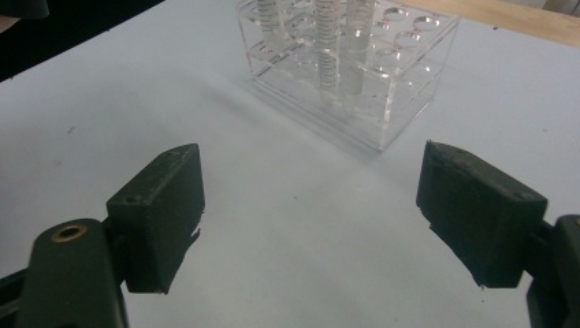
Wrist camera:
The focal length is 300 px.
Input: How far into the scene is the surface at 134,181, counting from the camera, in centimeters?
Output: 7.6cm
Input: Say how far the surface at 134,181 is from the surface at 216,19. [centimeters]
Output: 36.3cm
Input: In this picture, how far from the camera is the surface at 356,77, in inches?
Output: 8.3in
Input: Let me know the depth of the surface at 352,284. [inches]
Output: 6.9in
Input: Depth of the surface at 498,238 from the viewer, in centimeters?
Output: 7.2cm
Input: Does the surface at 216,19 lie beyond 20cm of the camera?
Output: yes
